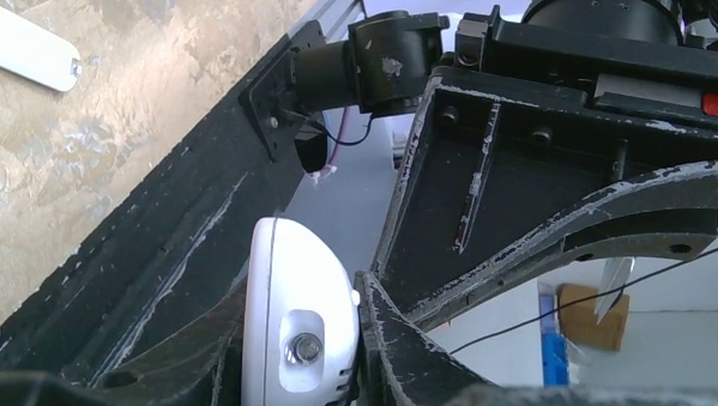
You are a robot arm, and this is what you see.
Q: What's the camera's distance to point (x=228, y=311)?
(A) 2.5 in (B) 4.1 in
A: B
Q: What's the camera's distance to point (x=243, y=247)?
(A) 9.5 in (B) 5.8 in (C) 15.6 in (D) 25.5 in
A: C
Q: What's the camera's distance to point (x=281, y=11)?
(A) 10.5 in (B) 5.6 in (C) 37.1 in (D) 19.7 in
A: D
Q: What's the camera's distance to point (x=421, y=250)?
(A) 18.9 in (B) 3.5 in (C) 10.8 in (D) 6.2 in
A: D
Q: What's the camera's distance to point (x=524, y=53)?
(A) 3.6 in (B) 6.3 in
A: B
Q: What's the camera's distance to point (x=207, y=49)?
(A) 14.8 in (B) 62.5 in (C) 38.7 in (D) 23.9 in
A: A
